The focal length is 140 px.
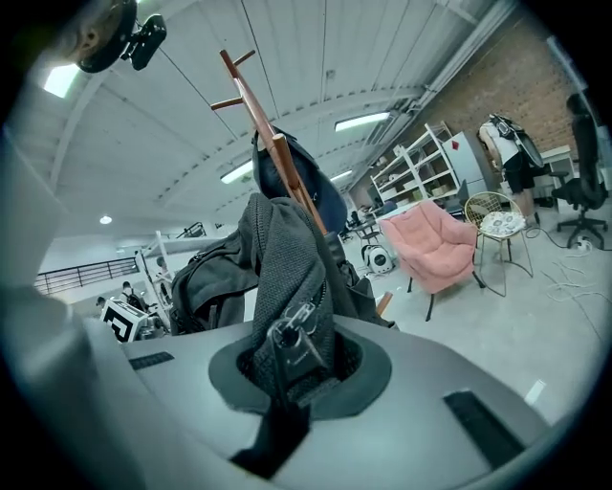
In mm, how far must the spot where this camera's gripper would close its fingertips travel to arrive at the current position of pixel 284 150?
202

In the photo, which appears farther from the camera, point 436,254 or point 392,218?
point 392,218

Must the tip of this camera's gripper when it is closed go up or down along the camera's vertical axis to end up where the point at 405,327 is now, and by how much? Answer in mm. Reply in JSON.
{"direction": "down", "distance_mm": 687}

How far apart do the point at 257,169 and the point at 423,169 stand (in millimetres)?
4428

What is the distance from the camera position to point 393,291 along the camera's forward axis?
155.8 centimetres

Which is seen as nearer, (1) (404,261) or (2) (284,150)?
(2) (284,150)

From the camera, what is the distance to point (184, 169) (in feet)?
6.015

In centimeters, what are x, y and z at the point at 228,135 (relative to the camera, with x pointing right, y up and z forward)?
(-117.6, 162.3, 173.0)

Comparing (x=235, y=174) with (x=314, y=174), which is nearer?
(x=314, y=174)

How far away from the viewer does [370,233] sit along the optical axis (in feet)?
11.481

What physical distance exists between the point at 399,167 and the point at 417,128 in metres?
1.229

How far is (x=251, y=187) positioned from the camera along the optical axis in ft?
12.146

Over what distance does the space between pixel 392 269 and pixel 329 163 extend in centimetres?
391.3

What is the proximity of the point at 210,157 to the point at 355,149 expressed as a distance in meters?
4.089

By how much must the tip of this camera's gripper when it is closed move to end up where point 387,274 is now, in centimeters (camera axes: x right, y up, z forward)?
(124.2, -42.2, 188.0)

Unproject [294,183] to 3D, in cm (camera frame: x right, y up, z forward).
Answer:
(-2.1, 10.4, 24.1)

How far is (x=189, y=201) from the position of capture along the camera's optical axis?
2.723 m

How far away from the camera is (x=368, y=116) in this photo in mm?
2014

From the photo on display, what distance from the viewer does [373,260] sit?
2.085 metres

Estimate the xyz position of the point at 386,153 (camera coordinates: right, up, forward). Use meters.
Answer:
(2.522, 2.783, 3.743)

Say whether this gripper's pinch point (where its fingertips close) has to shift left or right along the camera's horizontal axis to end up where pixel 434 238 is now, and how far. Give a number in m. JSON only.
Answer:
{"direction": "right", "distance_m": 1.313}

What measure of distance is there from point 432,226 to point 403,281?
78.8 centimetres

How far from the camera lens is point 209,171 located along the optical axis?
2.023 m

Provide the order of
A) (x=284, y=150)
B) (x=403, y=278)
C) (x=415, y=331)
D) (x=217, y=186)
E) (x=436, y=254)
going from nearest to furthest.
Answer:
(x=284, y=150) → (x=415, y=331) → (x=436, y=254) → (x=403, y=278) → (x=217, y=186)

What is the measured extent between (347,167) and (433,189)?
3.215 metres

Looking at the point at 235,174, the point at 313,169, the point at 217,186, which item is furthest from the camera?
the point at 217,186

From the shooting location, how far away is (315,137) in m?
2.763
